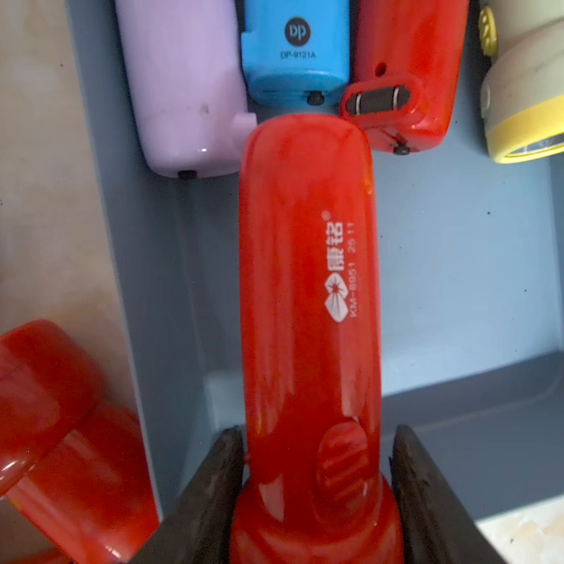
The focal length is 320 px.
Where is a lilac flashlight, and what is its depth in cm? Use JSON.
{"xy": [183, 87], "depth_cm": 9.0}
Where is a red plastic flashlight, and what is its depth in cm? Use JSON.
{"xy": [305, 293], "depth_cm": 6.2}
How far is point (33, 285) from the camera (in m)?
0.119
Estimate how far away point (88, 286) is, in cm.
12.2
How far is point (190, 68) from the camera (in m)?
0.090
